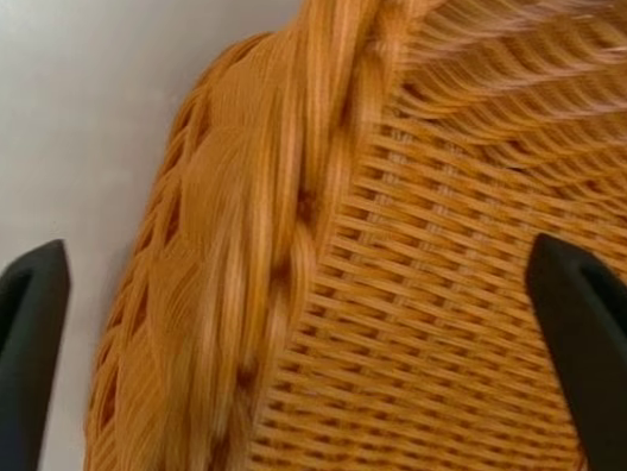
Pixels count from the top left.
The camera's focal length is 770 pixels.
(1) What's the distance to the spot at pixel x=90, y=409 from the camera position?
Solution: 18.9 cm
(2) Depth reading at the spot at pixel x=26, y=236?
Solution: 17.0 cm
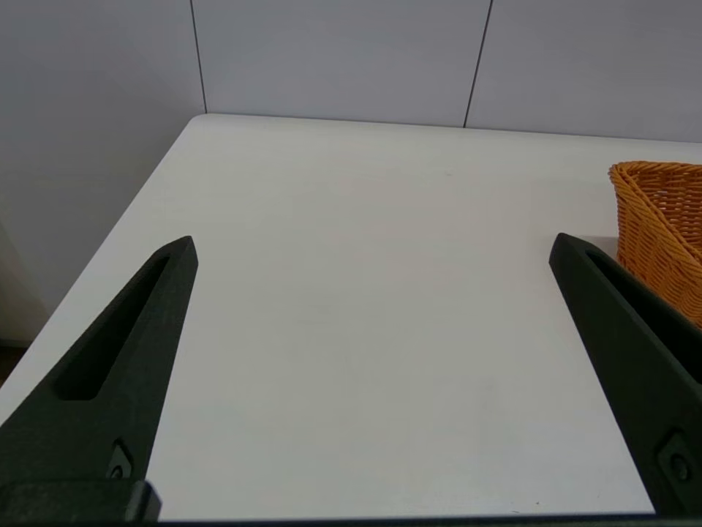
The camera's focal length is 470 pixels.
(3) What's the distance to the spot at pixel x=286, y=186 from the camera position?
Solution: 54.7 cm
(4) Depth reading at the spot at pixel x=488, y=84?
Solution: 67.8 cm
